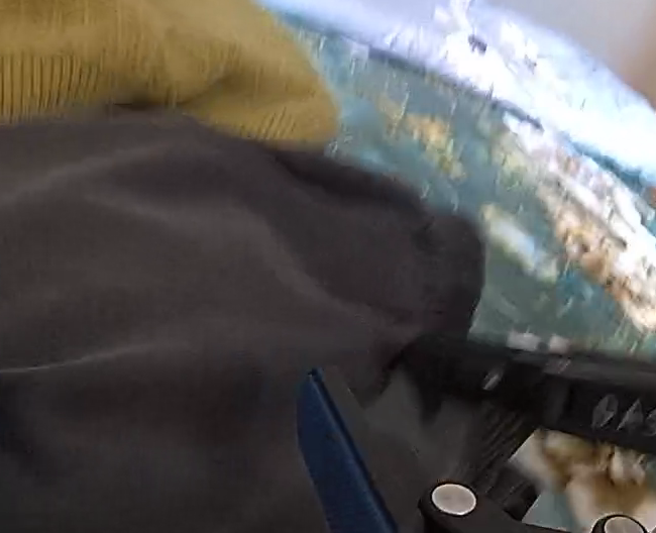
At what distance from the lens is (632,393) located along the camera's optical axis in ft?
0.483

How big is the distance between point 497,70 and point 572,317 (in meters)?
0.489

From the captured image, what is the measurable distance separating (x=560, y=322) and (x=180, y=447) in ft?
1.433

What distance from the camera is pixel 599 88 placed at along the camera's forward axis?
1113 millimetres

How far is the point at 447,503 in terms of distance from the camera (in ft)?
0.272

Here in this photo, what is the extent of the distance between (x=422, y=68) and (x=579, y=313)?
1.255 feet

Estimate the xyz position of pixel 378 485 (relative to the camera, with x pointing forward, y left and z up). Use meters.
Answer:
(0.088, -0.009, -0.032)

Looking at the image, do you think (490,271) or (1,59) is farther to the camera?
(490,271)

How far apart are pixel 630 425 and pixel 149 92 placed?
1.041 feet

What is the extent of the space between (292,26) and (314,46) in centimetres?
3.4

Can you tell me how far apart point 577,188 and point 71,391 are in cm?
83.9

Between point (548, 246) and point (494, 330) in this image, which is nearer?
point (494, 330)

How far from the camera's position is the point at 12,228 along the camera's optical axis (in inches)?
6.65

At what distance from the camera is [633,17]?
2375mm

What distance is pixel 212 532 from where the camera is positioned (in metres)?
0.136

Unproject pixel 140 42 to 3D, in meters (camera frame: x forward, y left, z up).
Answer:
(0.349, 0.110, 0.137)

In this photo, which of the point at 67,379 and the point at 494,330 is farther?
the point at 494,330

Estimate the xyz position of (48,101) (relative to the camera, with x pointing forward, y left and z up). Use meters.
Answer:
(0.296, 0.145, 0.088)

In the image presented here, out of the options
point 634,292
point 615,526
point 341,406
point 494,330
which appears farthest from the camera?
point 634,292

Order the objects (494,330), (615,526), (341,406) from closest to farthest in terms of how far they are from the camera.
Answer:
(615,526) → (341,406) → (494,330)

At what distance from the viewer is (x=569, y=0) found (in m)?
2.561

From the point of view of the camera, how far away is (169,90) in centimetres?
36.8

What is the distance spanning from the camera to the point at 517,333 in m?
0.454
